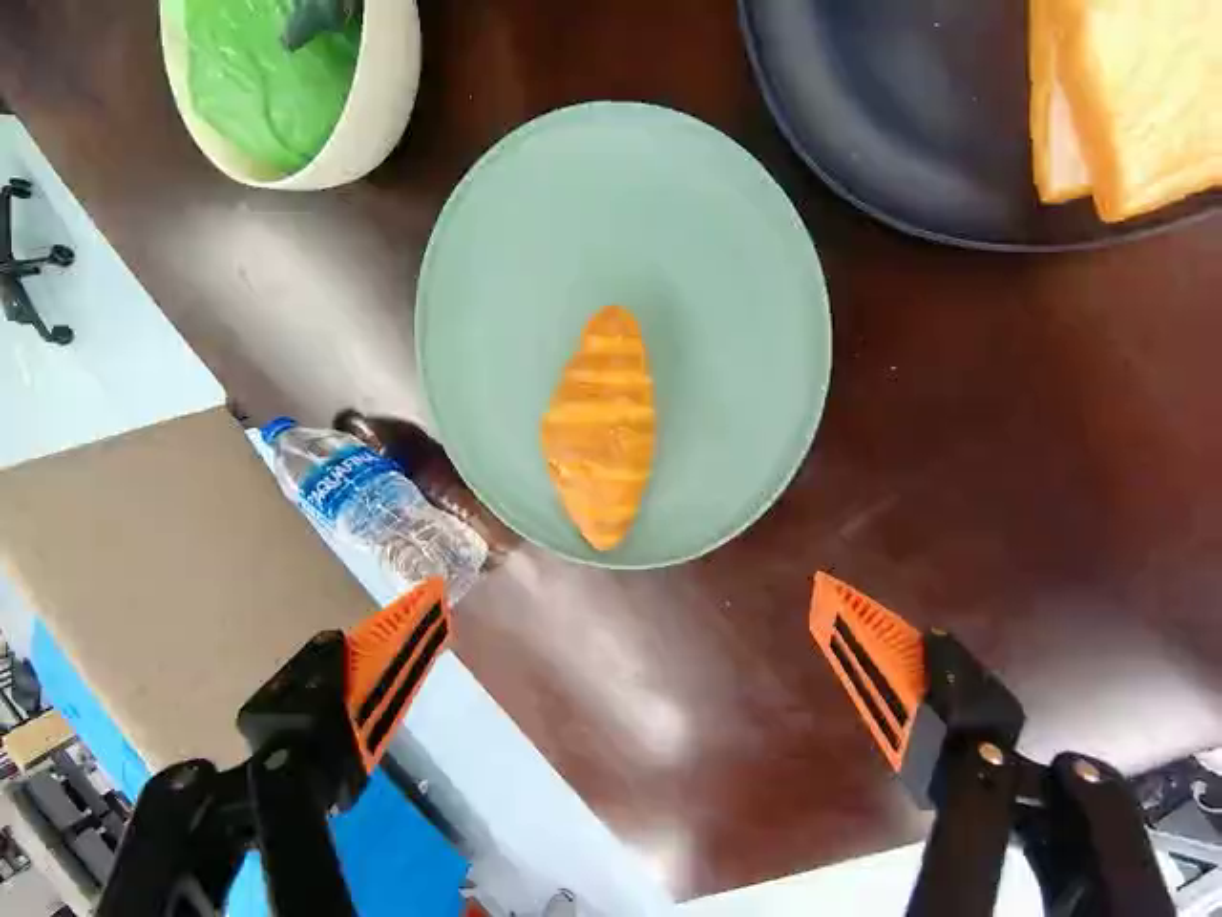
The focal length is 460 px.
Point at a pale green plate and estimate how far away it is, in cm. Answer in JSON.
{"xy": [745, 342], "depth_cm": 24.5}
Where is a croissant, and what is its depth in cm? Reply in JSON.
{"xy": [604, 426], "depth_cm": 24.7}
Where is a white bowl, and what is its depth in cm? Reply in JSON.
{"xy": [392, 98], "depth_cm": 24.7}
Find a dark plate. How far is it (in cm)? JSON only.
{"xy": [881, 174], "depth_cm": 19.9}
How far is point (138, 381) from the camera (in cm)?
166.5
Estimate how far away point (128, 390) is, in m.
1.704
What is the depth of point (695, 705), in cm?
33.3
